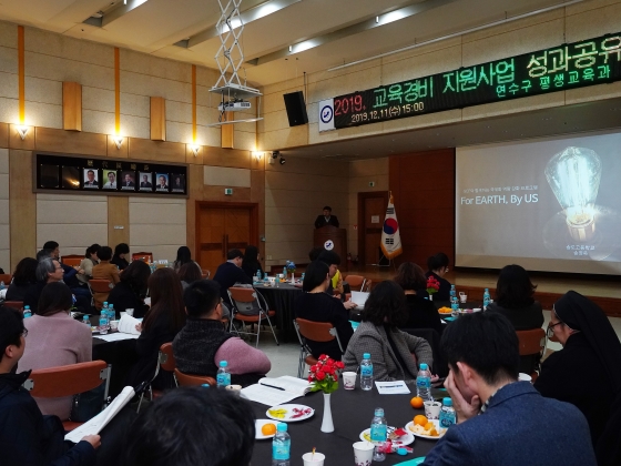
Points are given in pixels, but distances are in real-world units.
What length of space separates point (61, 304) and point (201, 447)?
8.88 ft

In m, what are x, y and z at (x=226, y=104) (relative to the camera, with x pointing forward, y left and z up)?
(6.59, 1.06, 1.62)

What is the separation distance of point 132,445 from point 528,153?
38.7ft

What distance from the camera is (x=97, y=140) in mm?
10776

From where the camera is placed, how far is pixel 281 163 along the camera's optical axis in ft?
46.3

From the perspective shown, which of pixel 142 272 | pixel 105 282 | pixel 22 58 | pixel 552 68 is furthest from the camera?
pixel 22 58

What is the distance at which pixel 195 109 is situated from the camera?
40.5ft

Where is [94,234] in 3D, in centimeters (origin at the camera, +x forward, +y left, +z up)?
(1074, 445, -3)

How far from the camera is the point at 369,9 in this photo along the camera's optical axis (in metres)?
9.02

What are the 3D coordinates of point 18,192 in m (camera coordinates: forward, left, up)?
(9.79, 5.50, 0.76)

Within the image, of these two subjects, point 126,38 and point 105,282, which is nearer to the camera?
point 105,282

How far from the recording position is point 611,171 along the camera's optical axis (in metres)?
10.3

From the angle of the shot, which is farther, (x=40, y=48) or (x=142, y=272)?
(x=40, y=48)

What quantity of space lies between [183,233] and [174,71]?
12.3ft

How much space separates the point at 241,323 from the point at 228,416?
25.1ft

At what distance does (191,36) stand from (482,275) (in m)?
8.20

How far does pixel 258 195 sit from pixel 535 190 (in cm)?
666

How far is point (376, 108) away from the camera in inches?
417

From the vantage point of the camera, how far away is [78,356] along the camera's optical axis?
10.7ft

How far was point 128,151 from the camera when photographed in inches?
443

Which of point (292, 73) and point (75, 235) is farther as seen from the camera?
point (292, 73)

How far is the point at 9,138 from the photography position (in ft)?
31.8

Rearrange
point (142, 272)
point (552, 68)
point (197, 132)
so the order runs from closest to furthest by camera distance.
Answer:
1. point (142, 272)
2. point (552, 68)
3. point (197, 132)
